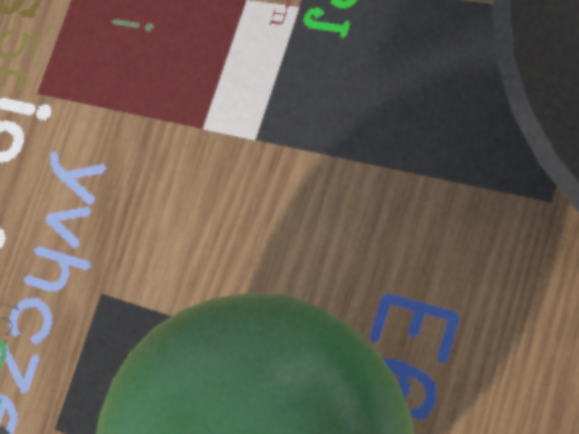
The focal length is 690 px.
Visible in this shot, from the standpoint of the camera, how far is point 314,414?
0.101 meters

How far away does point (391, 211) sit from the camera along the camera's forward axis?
0.532 ft

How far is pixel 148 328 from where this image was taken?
0.168 meters

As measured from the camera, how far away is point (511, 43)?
0.419 feet

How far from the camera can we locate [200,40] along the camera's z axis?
7.36 inches

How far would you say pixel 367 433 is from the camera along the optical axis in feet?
0.344

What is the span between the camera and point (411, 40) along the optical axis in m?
0.173

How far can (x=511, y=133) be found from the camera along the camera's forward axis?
161mm

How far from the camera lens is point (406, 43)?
0.568 feet
